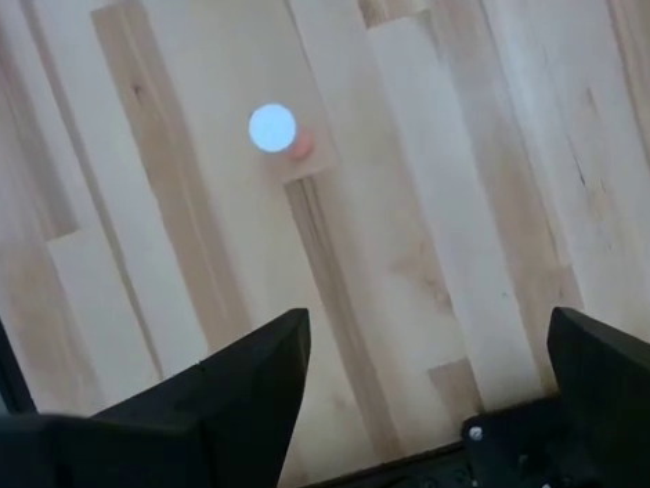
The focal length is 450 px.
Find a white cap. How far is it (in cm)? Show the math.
Position in the image: (271, 122)
Edge pixels: (273, 104), (273, 152)
Span in pixels = 152 − 104 = 48 px
Actual span ≈ 2.6 cm
Depth = focal length × actual span / span in pixels = 450 × 2.6 / 48 = 24.4 cm
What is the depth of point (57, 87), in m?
0.31
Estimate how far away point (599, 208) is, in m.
0.31
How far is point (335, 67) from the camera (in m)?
0.30
